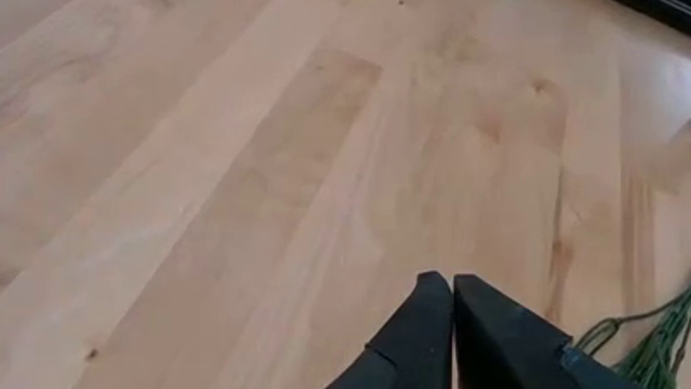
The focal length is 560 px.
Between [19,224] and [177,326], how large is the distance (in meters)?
0.08

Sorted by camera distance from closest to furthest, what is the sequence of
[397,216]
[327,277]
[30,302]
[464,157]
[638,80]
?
[30,302], [327,277], [397,216], [464,157], [638,80]

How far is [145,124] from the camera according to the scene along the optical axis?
30.8 cm

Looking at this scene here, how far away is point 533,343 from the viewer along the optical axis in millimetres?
72

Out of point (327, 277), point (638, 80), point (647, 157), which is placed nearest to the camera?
point (327, 277)

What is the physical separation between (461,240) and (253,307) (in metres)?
0.12

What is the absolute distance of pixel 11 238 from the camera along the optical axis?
25.1 cm

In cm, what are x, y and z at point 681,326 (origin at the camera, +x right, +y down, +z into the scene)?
(19.4, 7.6, 30.1)

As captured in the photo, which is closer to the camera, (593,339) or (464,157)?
(593,339)

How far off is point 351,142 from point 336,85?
5.1 centimetres

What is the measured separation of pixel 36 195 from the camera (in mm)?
267

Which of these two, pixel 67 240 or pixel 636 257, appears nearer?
pixel 67 240

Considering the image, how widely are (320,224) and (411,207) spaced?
56mm

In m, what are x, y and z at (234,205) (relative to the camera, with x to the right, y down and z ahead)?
(-0.055, 0.006, 0.288)

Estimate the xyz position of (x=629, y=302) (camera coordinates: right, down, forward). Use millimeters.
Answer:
(166, 62, 308)

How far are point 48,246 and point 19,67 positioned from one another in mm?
118

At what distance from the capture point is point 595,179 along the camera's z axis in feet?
1.22

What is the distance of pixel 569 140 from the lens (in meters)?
0.39

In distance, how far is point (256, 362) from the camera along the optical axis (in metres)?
0.24

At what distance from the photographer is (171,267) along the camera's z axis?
0.847 ft

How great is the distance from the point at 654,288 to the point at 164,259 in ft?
0.91

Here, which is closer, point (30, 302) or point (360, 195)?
point (30, 302)

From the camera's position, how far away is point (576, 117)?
41.2cm
